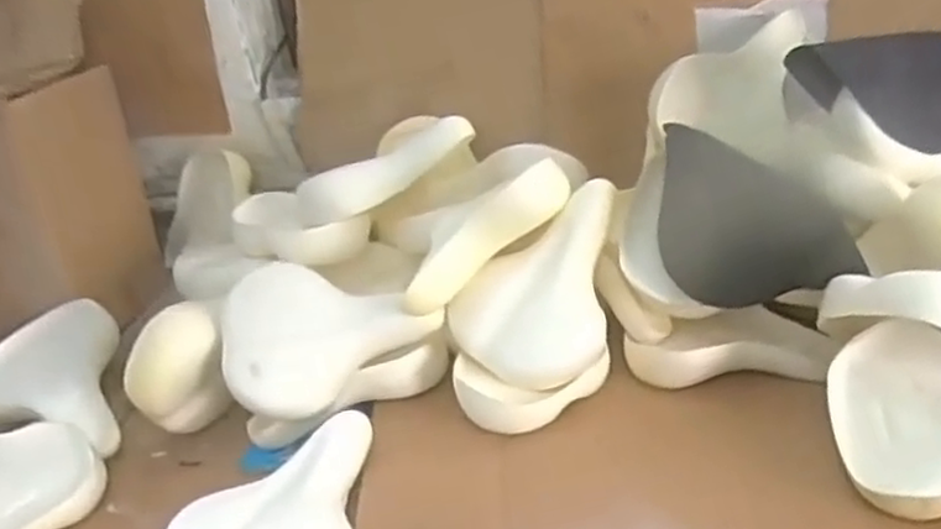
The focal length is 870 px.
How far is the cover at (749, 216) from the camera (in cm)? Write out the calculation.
Edges: (664, 170), (868, 274)
Physical span ≈ 24.3 cm
Apparent span = sqrt((868 - 664)^2 + (274 - 170)^2) = 229 px
Distance from the camera = focal length * physical span / apparent span = 870 * 24.3 / 229 = 92.3 cm
